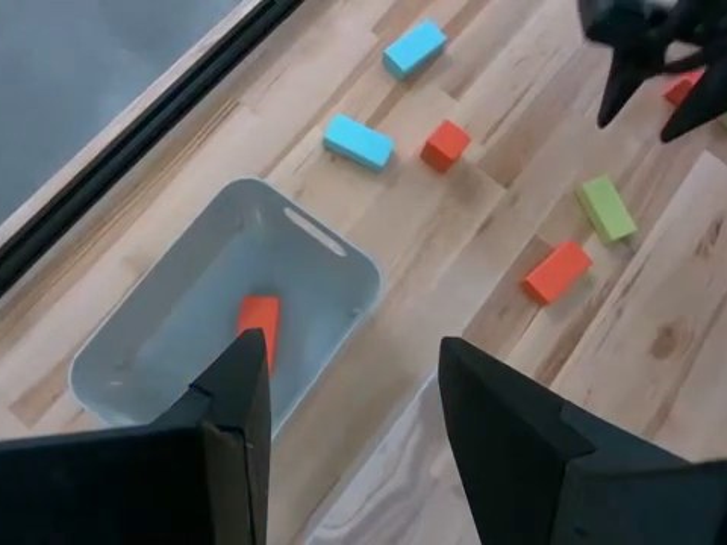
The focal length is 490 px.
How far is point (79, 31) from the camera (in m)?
1.408
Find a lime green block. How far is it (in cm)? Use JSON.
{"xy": [615, 226], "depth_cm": 44.9}
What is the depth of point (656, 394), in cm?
42.8
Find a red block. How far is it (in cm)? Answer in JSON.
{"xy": [447, 144], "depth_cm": 43.7}
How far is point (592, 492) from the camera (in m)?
0.052
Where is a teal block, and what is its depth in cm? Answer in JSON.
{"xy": [423, 40], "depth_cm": 47.2}
